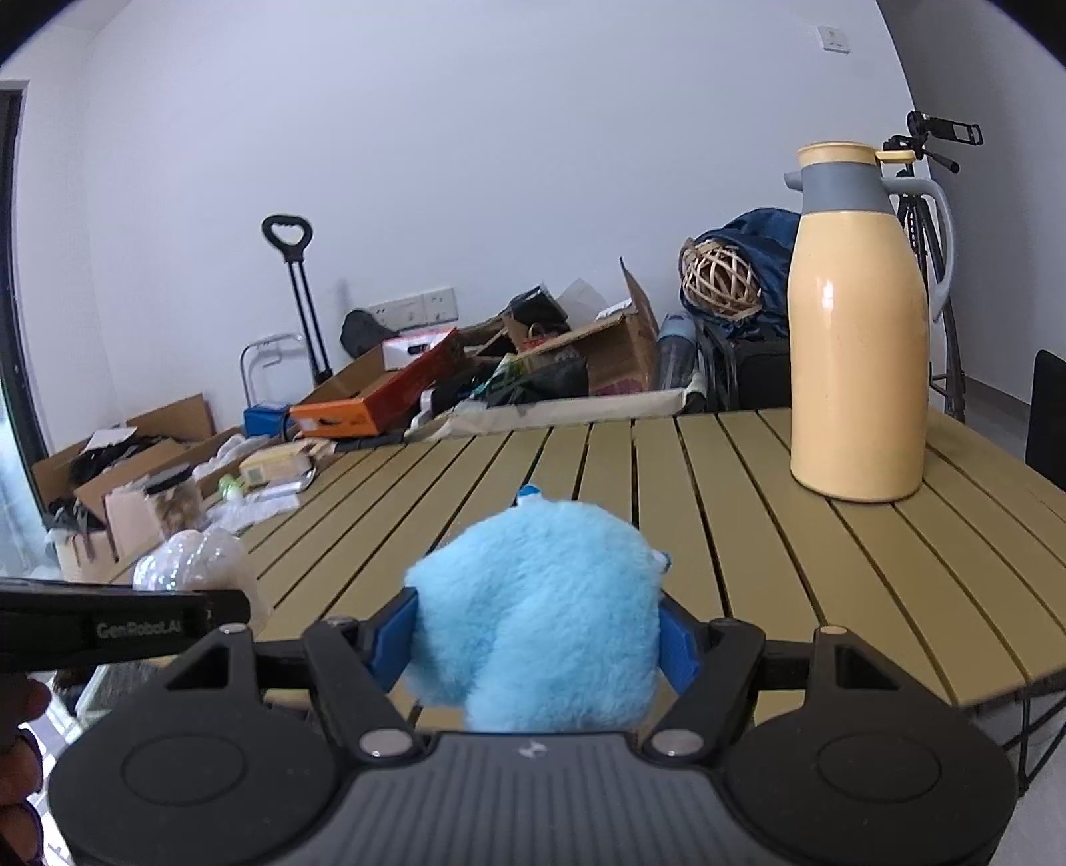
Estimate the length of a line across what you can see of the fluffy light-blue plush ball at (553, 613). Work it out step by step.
Actual size ≈ 6.1 cm
Endpoints: (418, 612), (658, 615)
Size in the image = √((658 − 418)² + (615 − 612)²) = 240 px
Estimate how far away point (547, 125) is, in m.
1.015
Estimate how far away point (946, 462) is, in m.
0.396
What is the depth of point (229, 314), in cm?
131.8
